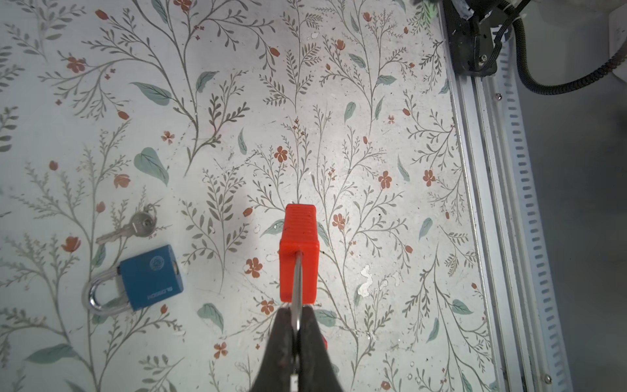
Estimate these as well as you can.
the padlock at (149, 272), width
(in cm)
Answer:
3.6
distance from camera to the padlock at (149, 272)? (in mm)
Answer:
169
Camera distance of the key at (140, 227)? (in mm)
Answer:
181
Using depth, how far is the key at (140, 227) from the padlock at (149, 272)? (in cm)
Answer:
3.6
